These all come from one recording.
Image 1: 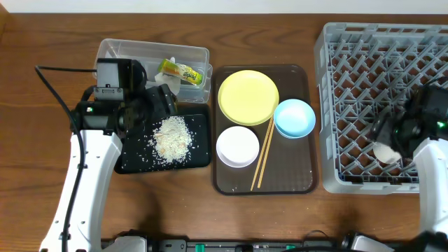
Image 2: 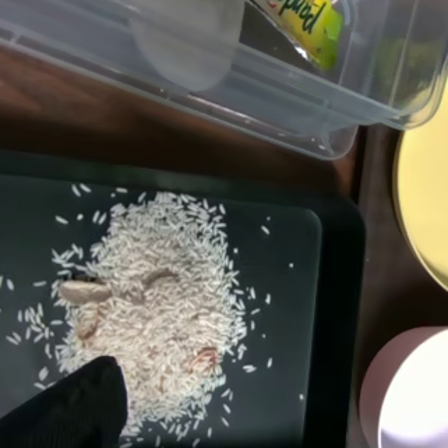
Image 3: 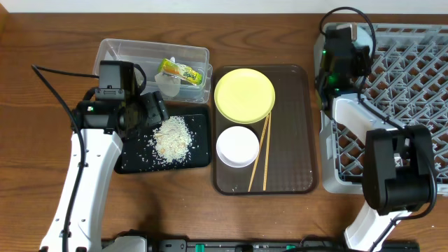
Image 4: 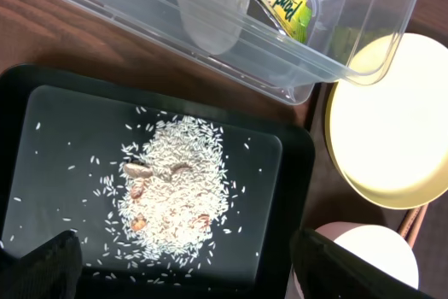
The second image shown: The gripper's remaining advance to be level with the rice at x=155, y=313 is 5.3 inches.
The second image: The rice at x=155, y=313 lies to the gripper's left.
